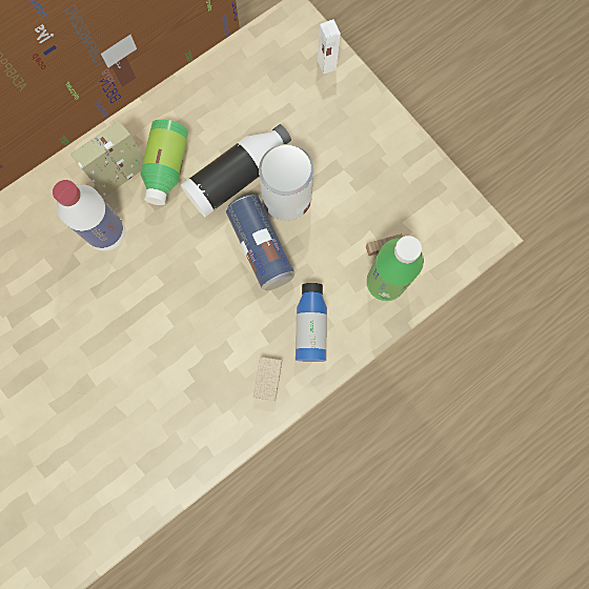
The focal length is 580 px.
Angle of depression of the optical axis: 78°
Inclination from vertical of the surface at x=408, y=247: 90°
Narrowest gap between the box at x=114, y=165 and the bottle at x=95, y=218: 2.7 cm
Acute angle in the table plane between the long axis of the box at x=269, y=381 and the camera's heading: 9°
